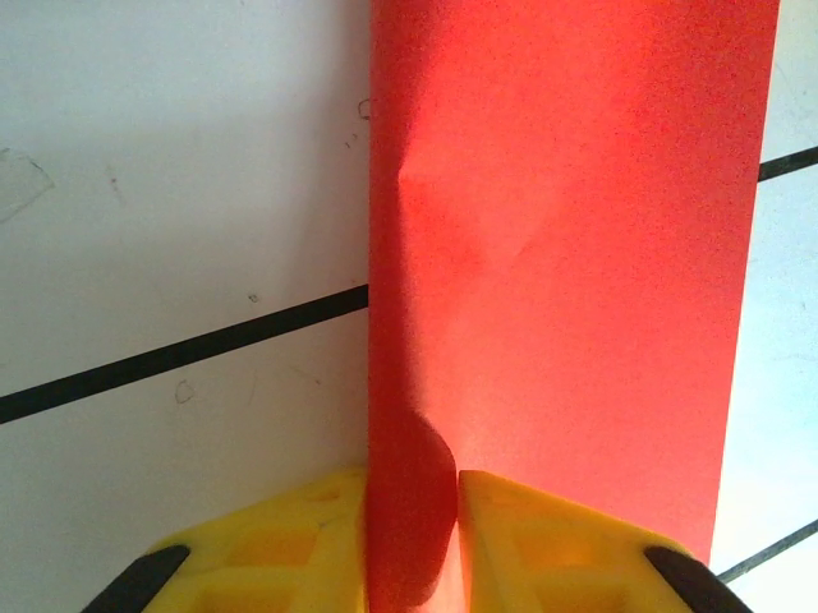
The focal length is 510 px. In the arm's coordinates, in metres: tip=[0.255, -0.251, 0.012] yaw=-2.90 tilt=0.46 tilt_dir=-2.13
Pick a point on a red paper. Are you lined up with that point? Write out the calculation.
Red paper: pixel (566, 147)
Spot straight below the gripper: (414, 493)
Offset right in the image ≈ 0.030 m
Offset up in the image ≈ 0.063 m
Image right, in the arm's axes = (cos(yaw), sin(yaw)) = (cos(-2.90), sin(-2.90)) = (-0.971, -0.239)
Image up, in the arm's axes = (-sin(yaw), cos(yaw)) = (0.239, -0.971)
Move = offset right · image right + offset up · image up = 0.030 · (-0.971, -0.239) + 0.063 · (0.239, -0.971) = (-0.014, -0.068) m
Target = tip + move = (0.255, -0.251) + (-0.014, -0.068) = (0.241, -0.319) m
Distance to move = √((-0.014)² + (-0.068)²) = 0.069 m
Lined up (within 0.02 m)? 0.069 ≥ 0.02, so no
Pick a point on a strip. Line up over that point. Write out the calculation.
Strip: pixel (32, 401)
Spot straight below the gripper: (414, 493)
Offset right in the image ≈ -0.059 m
Offset up in the image ≈ 0.022 m
Image right, in the arm's axes = (cos(yaw), sin(yaw)) = (cos(-2.90), sin(-2.90)) = (-0.971, -0.239)
Image up, in the arm's axes = (-sin(yaw), cos(yaw)) = (0.239, -0.971)
Move = offset right · image right + offset up · image up = -0.059 · (-0.971, -0.239) + 0.022 · (0.239, -0.971) = (0.063, -0.007) m
Target = tip + move = (0.255, -0.251) + (0.063, -0.007) = (0.318, -0.258) m
Distance to move = √(0.063² + (-0.007)²) = 0.063 m
Lined up to begin with (within 0.02 m)? 0.063 ≥ 0.02, so no
